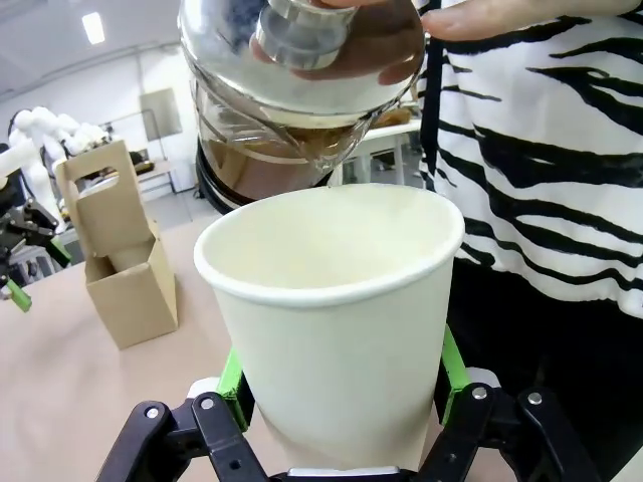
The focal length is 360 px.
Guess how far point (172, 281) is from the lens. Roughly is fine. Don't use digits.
forty-eight centimetres

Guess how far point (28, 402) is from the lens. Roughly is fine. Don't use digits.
twenty-nine centimetres

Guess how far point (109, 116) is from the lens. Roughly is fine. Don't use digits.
five hundred seven centimetres

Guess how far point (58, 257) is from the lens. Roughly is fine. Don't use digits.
thirty-eight centimetres

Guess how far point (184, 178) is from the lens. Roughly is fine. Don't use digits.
six hundred one centimetres

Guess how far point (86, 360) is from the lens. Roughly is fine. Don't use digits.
thirty-six centimetres

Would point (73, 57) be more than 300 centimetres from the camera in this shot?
yes

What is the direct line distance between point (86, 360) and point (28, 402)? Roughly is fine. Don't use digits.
ten centimetres

